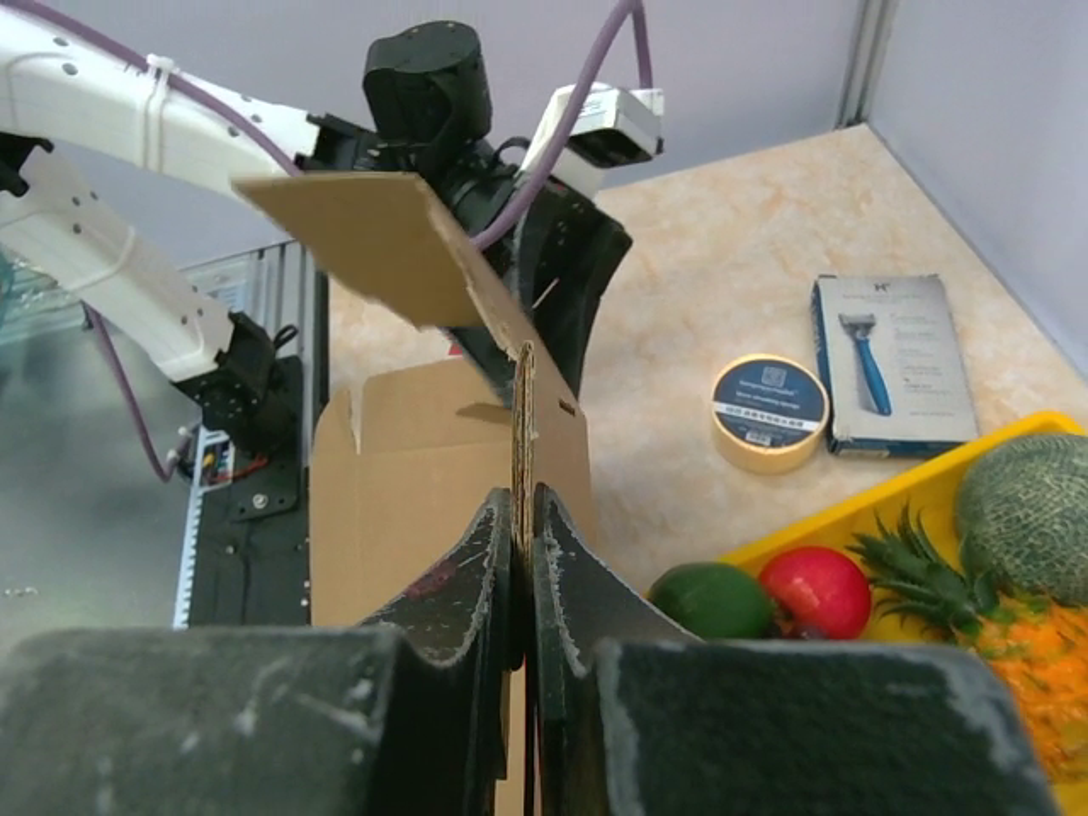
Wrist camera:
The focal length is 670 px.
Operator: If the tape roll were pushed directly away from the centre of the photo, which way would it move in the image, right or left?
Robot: Right.
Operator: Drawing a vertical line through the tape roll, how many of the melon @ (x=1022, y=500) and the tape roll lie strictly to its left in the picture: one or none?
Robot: None.
